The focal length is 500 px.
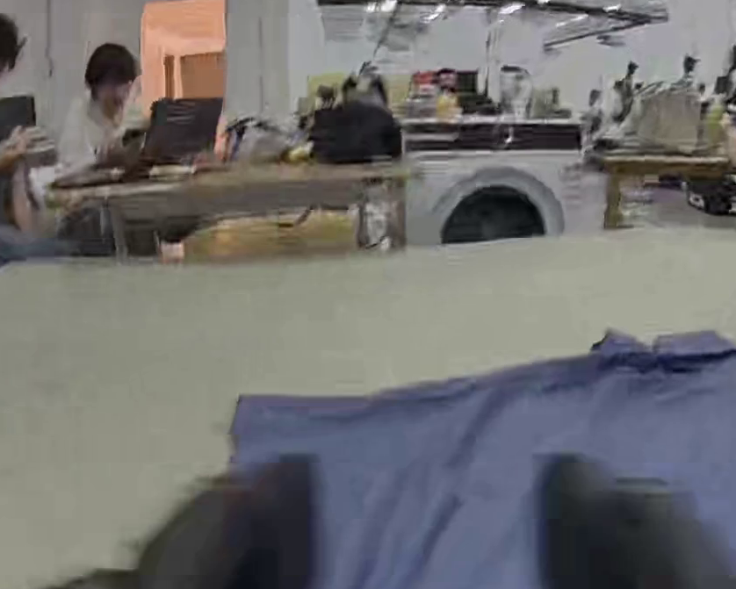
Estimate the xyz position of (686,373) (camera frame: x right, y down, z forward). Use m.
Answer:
(0.386, 0.107, 0.529)

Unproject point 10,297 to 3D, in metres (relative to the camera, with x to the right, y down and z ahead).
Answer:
(-0.730, 0.025, 0.866)

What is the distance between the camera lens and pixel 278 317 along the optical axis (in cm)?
80.8

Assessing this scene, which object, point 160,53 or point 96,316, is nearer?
point 96,316

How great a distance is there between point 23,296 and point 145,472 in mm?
665

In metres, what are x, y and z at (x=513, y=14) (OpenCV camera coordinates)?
(2.469, -4.862, 7.516)

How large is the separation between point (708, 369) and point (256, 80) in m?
6.22

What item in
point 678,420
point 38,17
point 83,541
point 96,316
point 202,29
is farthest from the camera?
point 202,29

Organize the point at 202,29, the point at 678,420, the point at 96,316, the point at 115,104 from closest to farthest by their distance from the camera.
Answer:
the point at 678,420
the point at 96,316
the point at 115,104
the point at 202,29

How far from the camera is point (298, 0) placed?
232.70 inches

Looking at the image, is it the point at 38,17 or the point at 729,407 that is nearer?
the point at 729,407

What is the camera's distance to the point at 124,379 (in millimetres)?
604

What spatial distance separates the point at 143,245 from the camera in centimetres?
161.6

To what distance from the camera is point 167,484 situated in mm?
433

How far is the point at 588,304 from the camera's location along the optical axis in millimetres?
796

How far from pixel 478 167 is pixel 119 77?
1.37 m

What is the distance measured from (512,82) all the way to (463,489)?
1.47m

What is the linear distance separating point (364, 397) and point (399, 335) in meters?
0.19

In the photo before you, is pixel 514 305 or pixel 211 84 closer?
pixel 514 305

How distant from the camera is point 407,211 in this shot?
1475 millimetres

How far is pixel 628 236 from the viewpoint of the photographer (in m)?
1.18

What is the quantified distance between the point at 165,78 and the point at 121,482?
255.19 inches

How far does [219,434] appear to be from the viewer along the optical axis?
20.07 inches
